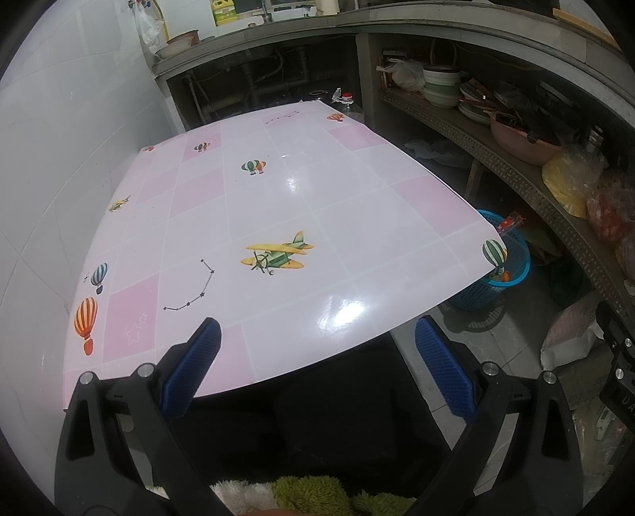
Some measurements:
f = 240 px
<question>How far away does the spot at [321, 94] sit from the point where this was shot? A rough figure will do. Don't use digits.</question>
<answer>One thousand one hundred forty-eight millimetres</answer>
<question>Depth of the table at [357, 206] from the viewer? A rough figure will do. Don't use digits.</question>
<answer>Two hundred sixty millimetres</answer>
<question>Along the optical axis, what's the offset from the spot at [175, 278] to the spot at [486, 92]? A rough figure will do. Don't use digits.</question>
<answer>Two hundred forty-four millimetres</answer>
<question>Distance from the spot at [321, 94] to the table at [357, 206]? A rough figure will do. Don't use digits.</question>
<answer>One thousand two hundred sixteen millimetres</answer>
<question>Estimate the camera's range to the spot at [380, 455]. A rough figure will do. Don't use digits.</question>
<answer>One hundred thirty millimetres</answer>
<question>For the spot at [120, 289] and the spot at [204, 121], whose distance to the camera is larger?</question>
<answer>The spot at [204, 121]</answer>
